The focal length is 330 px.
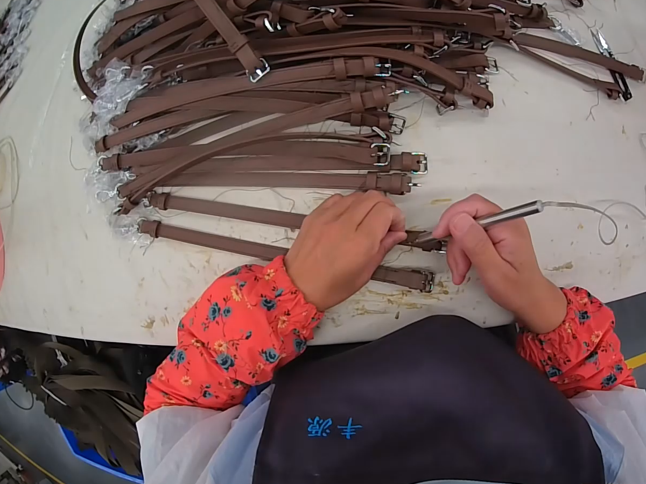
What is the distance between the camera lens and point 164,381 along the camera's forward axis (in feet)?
0.951

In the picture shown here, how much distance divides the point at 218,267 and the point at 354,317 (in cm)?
15.8

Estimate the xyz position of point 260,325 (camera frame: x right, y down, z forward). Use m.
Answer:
(-0.054, 0.071, 0.272)

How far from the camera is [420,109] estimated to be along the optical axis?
305 millimetres

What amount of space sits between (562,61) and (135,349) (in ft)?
2.660

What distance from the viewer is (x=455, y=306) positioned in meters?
0.316

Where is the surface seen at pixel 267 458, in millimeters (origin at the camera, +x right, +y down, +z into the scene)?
(-42, 150, 192)

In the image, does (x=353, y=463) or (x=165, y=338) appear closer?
(x=353, y=463)

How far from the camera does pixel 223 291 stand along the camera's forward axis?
0.977ft

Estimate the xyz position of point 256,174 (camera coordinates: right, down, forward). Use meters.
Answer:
(-0.070, -0.071, 0.340)

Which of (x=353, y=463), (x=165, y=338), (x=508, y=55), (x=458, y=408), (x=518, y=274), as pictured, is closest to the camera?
(x=353, y=463)

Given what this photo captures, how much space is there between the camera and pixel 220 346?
0.911ft

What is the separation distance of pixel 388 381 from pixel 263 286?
13.3cm

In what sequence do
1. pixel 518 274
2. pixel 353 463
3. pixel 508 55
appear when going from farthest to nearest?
pixel 508 55
pixel 518 274
pixel 353 463

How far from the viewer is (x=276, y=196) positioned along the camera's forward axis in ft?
1.112

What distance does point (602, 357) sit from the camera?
0.743ft

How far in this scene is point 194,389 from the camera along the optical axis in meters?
0.283

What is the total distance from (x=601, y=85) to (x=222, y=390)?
1.770ft

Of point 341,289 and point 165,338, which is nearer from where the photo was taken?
point 341,289

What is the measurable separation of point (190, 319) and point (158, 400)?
0.094 metres

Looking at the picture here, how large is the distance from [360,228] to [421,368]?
123mm

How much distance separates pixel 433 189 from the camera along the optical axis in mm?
314

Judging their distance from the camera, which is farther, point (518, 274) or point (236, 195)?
point (236, 195)
